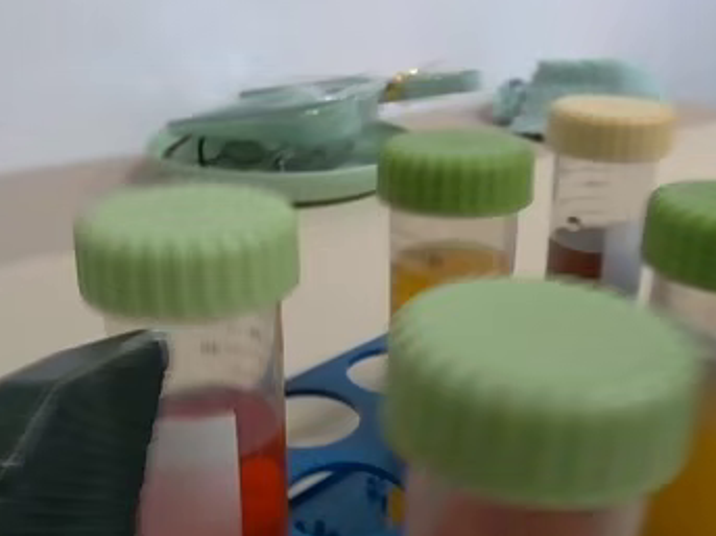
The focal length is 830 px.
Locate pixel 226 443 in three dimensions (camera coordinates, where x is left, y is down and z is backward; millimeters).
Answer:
(21, 28, -133)

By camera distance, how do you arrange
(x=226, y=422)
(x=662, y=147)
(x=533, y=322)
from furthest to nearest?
(x=662, y=147)
(x=226, y=422)
(x=533, y=322)

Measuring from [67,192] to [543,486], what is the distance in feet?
1.796

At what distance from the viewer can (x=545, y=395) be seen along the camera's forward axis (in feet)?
0.259

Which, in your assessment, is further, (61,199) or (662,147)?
(61,199)

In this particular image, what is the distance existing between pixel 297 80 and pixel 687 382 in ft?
2.251

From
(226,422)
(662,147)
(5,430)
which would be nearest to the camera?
(5,430)

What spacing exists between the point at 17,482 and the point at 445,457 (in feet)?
0.133

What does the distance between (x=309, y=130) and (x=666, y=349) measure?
496 mm

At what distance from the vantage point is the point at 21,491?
6.6 centimetres

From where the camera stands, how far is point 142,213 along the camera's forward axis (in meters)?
0.129

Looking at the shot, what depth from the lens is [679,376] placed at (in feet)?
0.279

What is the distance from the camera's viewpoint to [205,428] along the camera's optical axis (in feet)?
0.430

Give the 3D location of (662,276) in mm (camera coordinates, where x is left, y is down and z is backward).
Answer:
(-52, 2, -138)

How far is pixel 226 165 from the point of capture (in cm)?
57.7

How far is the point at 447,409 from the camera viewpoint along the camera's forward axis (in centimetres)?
8.3

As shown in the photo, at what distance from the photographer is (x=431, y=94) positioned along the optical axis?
60.1cm

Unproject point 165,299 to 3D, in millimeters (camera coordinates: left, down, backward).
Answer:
(28, 5, -122)

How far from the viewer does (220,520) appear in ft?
0.447

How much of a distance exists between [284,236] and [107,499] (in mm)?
56

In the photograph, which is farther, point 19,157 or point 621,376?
point 19,157

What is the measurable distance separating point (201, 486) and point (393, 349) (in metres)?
0.059

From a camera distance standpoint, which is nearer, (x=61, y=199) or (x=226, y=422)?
(x=226, y=422)
